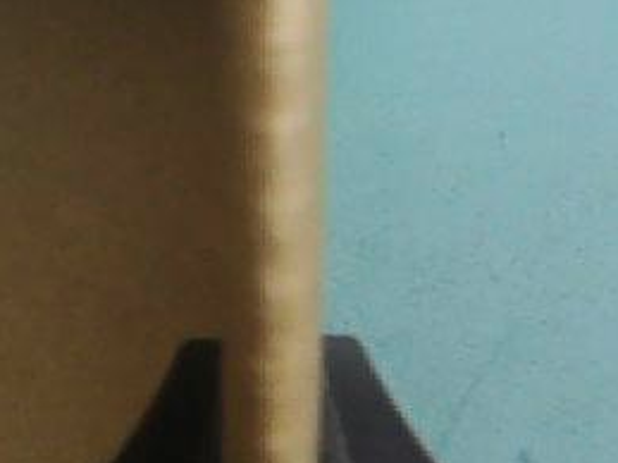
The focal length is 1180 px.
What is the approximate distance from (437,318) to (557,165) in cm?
9.2

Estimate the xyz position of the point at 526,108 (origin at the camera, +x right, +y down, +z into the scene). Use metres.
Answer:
(0.101, -0.057, 0.549)

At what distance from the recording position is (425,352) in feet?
1.65

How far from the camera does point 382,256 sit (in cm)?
51.9

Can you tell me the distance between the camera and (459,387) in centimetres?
49.6

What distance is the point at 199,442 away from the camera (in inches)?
3.83

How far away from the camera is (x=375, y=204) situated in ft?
1.73

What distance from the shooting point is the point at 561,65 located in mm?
557

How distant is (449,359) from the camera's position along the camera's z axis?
0.50 m

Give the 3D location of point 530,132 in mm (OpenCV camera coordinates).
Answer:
(102, -46, 544)

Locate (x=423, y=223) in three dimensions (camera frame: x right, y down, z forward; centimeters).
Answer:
(5.0, -0.4, 52.5)

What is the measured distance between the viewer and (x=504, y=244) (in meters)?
0.52

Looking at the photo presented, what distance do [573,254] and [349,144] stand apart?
0.359 ft

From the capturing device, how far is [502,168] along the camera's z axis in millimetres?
536
